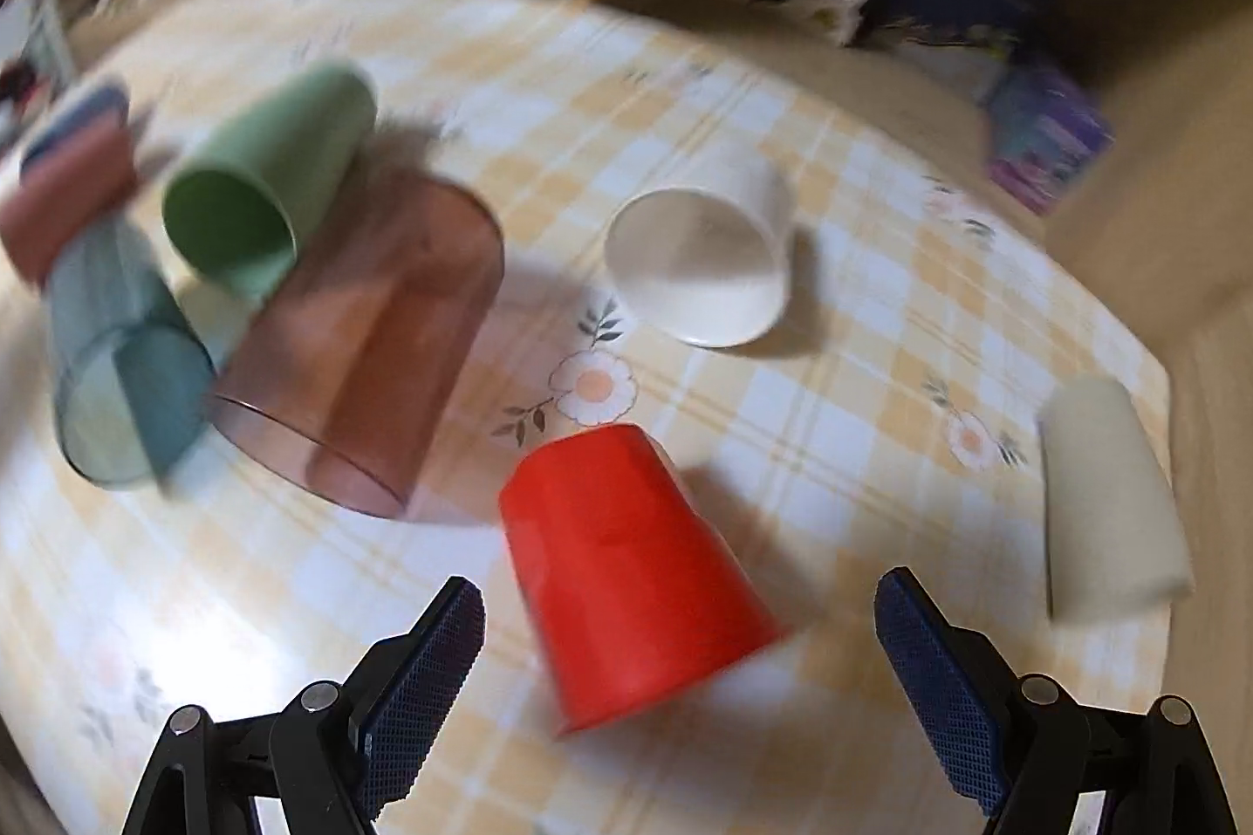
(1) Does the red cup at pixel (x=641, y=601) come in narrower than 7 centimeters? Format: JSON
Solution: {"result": true}
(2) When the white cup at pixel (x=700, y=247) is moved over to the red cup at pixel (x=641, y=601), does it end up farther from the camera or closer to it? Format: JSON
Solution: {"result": "closer"}
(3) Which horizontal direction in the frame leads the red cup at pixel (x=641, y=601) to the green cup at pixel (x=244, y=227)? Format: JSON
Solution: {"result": "left"}
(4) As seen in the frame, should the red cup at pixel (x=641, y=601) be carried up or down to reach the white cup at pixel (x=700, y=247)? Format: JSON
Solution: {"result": "up"}
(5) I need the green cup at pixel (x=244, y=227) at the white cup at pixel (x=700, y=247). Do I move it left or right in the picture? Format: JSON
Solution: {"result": "right"}
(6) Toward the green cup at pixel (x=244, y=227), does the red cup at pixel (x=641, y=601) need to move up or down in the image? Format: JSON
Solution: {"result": "up"}
